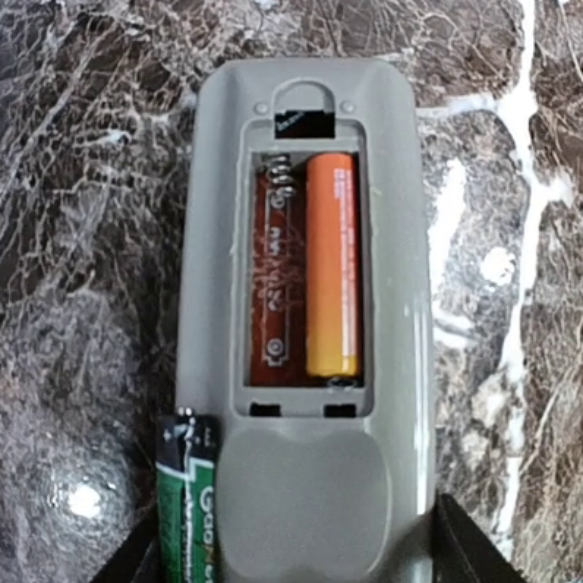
[request] Trimming the picture strip by strip from its top, does the remote control survive longer than the orange battery at (333,265)?
[reply] yes
[request] Trimming the image upward from its lower edge, which of the remote control or the orange battery at (333,265) is the last to be trimmed off?
[reply] the orange battery
